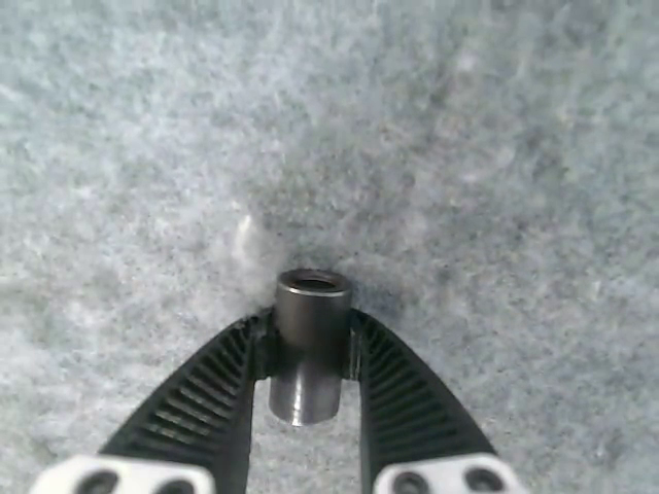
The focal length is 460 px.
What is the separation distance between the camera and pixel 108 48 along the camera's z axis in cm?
10.5

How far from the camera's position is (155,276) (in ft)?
0.40

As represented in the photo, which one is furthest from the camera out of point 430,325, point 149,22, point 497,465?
point 430,325

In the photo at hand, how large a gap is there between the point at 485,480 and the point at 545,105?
0.260 feet

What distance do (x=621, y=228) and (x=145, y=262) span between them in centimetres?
12.0

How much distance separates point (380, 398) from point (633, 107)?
0.281ft

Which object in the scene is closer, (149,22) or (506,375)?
(149,22)

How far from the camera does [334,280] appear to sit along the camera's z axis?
116 mm

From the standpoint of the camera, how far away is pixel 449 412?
8.8cm

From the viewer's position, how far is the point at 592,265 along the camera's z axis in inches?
4.61

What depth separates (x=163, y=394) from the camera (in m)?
0.09

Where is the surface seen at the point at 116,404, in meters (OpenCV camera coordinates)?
(-0.064, 0.046, 0.135)

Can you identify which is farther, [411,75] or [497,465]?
[411,75]

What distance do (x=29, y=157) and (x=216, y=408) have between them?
7.7 cm

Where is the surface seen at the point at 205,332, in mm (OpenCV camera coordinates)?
(-37, 23, 127)

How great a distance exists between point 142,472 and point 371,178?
0.248 ft

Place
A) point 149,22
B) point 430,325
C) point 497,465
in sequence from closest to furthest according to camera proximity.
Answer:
point 497,465, point 149,22, point 430,325

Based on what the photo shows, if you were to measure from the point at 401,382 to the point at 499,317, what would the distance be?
0.04m

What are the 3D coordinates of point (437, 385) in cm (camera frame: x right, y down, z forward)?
(2.0, 2.8, 9.5)

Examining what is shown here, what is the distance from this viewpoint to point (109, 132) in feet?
0.36

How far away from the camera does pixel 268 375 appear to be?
114 mm

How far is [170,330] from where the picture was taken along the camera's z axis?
0.13 meters
